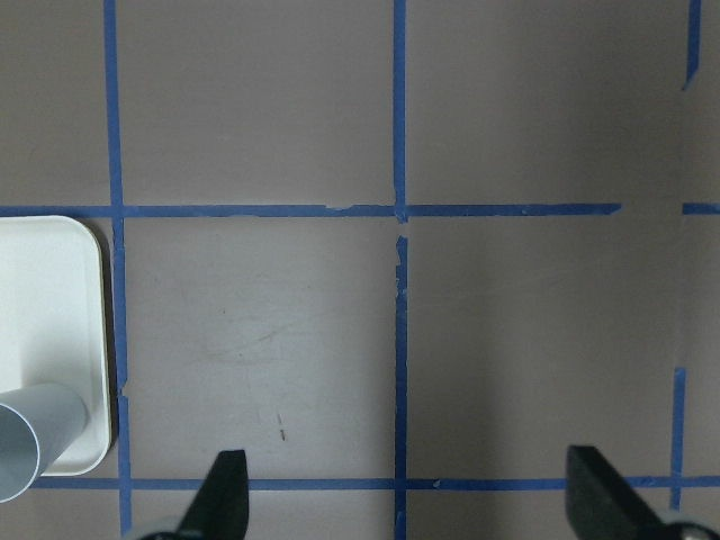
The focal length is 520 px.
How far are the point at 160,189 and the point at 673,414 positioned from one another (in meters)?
0.485

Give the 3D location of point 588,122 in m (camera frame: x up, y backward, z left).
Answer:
(0.123, -0.436, -0.188)

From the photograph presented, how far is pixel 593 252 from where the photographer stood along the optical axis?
1.457 feet

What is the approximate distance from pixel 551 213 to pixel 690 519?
0.302 meters

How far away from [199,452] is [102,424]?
0.283 ft

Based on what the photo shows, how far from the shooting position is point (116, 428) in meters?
0.455

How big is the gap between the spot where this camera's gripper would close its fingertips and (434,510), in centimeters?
34.1

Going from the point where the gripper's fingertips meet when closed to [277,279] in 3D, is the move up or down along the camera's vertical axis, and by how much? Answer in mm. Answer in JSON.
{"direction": "up", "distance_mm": 49}

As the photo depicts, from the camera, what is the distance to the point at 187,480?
459mm

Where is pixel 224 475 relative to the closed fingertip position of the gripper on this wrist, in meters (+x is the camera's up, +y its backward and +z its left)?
(0.007, 0.031, 0.047)

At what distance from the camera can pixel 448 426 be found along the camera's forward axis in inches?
17.92

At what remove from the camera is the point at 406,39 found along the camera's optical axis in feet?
1.414

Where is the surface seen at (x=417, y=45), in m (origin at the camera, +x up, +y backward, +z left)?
(0.185, -0.431, -0.044)

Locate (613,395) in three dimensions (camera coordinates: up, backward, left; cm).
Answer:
(-11.0, -45.3, -21.7)

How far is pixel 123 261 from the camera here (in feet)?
1.459

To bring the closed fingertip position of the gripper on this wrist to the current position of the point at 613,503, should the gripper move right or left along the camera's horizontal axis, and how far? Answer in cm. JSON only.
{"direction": "right", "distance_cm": 4.5}

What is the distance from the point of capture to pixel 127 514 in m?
0.461

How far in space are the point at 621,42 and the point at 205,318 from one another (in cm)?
42.1

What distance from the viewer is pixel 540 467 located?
0.458 metres

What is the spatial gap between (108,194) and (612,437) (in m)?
0.483

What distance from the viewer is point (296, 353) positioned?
45.0 cm

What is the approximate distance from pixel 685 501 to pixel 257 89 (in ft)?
1.700
